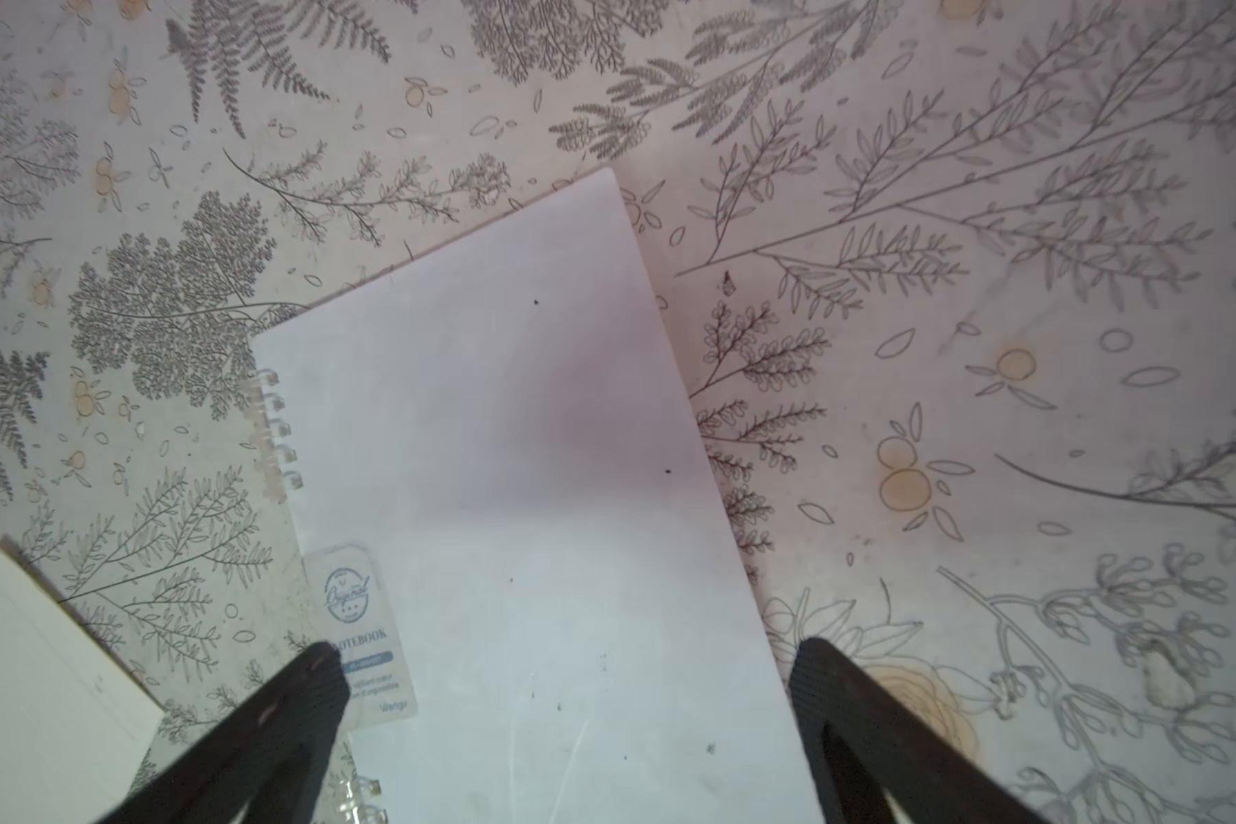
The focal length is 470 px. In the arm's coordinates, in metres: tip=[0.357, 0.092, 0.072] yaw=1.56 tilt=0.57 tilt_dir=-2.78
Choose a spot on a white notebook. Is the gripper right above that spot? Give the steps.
White notebook: pixel (492, 442)
Where the gripper would land: (610, 583)
Gap right in the image ≈ -0.042 m
Gap up in the image ≈ 0.044 m
Image right, in the arm's axes = (cos(yaw), sin(yaw)) = (cos(1.56), sin(1.56)) = (0.011, 1.000)
Image up, in the arm's axes = (-sin(yaw), cos(yaw)) = (-1.000, 0.011)
Move = gap right × image right + gap up × image up = -0.042 × (0.011, 1.000) + 0.044 × (-1.000, 0.011) = (-0.044, -0.042) m
New position = tip + move = (0.357, 0.092) + (-0.044, -0.042) = (0.313, 0.050) m
Distance to move = √((-0.044)² + (-0.042)²) = 0.061 m
Lined up (within 0.02 m)? 0.061 ≥ 0.02, so no
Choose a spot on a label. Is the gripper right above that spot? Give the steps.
Label: pixel (349, 597)
Where the gripper would land: (610, 583)
Gap right in the image ≈ -0.102 m
Gap up in the image ≈ -0.013 m
Image right, in the arm's axes = (cos(yaw), sin(yaw)) = (cos(1.56), sin(1.56)) = (0.011, 1.000)
Image up, in the arm's axes = (-sin(yaw), cos(yaw)) = (-1.000, 0.011)
Move = gap right × image right + gap up × image up = -0.102 × (0.011, 1.000) + (-0.013) × (-1.000, 0.011) = (0.012, -0.102) m
New position = tip + move = (0.357, 0.092) + (0.012, -0.102) = (0.369, -0.010) m
Distance to move = √(0.012² + (-0.102)²) = 0.103 m
Lined up (within 0.02 m)? 0.103 ≥ 0.02, so no
